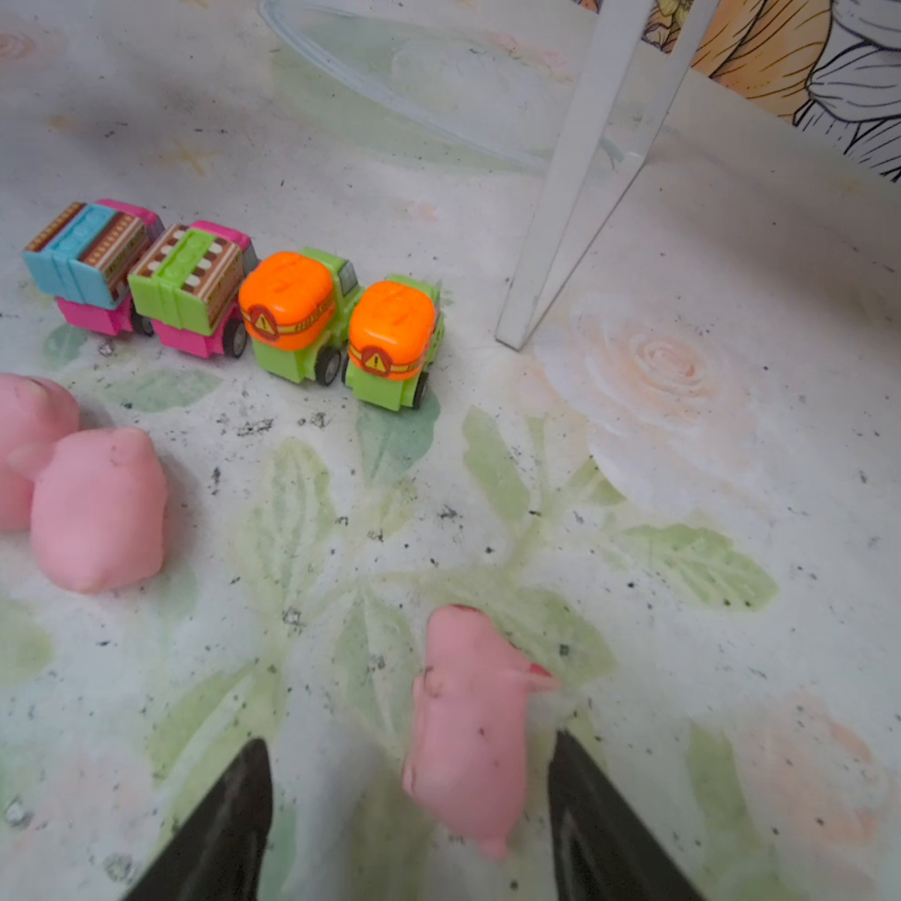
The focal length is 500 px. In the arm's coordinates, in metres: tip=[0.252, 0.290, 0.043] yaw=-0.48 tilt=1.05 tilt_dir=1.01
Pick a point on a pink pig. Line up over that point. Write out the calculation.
Pink pig: pixel (7, 411)
Going straight down, the gripper lands at: (385, 782)
Offset right in the image: about -0.103 m
Offset up in the image: about 0.077 m
Image right, in the arm's axes = (cos(yaw), sin(yaw)) = (cos(-0.48), sin(-0.48)) = (0.887, -0.462)
Image up, in the arm's axes = (-sin(yaw), cos(yaw)) = (0.462, 0.887)
Move = offset right * image right + offset up * image up = -0.103 * (0.887, -0.462) + 0.077 * (0.462, 0.887) = (-0.056, 0.116) m
Target = tip + move = (0.252, 0.290) + (-0.056, 0.116) = (0.196, 0.406) m
Length of the move = sqrt((-0.056)^2 + 0.116^2) = 0.129 m
Lined up before the move (within 0.02 m)? 0.129 >= 0.02, so no
